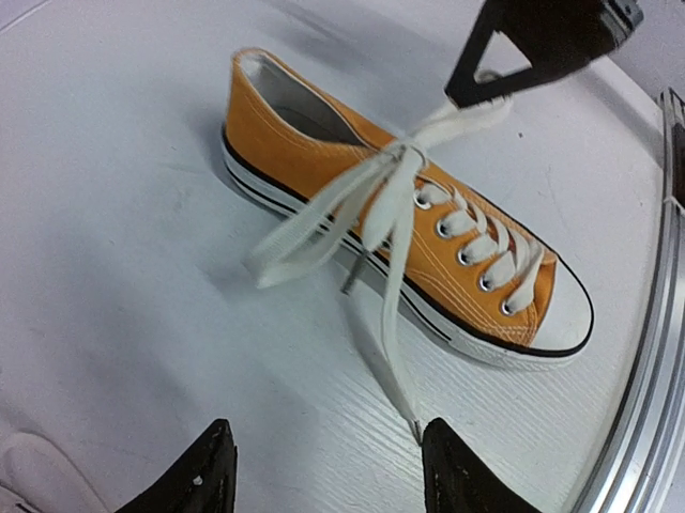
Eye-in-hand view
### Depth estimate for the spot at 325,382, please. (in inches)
Around 7.0 in.

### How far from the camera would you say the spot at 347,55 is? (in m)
Somewhere near 0.279 m.

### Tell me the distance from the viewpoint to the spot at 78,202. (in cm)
It's 19.2 cm away.

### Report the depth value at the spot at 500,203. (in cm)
It's roughly 24.1 cm from the lens.

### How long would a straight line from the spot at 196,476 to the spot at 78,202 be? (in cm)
Best guess: 20.1 cm.

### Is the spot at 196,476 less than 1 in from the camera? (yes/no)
no

